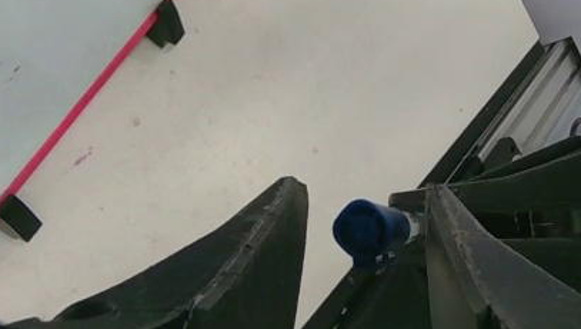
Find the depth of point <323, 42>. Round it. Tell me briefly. It's 20 inches away.
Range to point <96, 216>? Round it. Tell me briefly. Maybe 16 inches.
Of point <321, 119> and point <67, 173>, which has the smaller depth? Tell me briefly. Point <67, 173> sits closer.
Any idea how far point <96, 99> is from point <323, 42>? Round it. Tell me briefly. Straight line: 8 inches.
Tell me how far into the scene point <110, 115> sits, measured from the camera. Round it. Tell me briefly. It's roughly 16 inches from the lens.
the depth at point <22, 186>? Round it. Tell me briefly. The depth is 15 inches.
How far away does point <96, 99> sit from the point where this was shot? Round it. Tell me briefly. 16 inches.
